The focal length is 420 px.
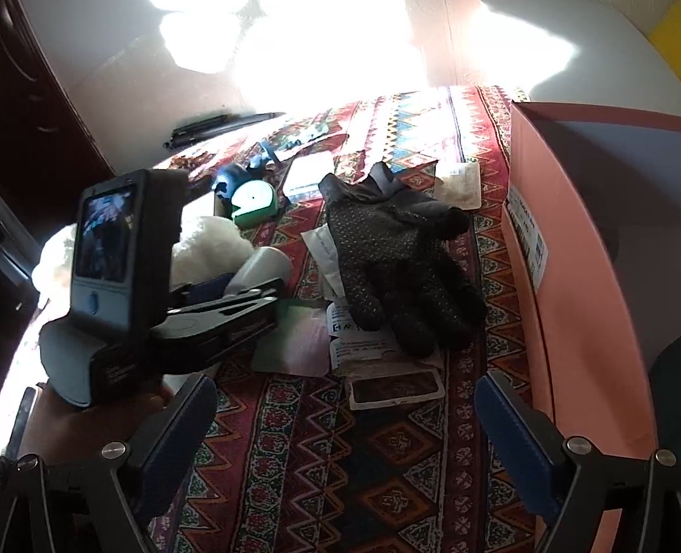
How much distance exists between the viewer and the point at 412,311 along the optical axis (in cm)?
25.0

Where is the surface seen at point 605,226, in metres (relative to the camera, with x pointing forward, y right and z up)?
(0.278, 0.236, 0.047)

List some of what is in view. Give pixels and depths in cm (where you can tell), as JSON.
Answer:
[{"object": "pink box", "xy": [568, 305]}, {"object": "glove", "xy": [399, 259], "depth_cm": 28.2}]

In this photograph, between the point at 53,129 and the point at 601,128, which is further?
the point at 53,129

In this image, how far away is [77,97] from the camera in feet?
2.402

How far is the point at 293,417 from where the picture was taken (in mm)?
248

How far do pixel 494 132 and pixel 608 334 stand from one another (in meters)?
0.391

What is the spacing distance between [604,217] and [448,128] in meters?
0.241

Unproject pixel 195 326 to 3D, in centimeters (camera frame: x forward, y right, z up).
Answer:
(20.4, -8.3, -2.8)

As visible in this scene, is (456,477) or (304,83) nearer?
(456,477)

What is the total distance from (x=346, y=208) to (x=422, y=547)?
279 millimetres

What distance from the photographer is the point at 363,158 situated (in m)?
0.444

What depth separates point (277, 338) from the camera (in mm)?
297

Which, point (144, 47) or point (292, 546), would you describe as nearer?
point (292, 546)

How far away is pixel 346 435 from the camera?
229 mm

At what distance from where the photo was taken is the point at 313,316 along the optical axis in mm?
302

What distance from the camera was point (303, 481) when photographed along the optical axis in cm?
21.4

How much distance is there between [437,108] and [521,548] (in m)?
0.520
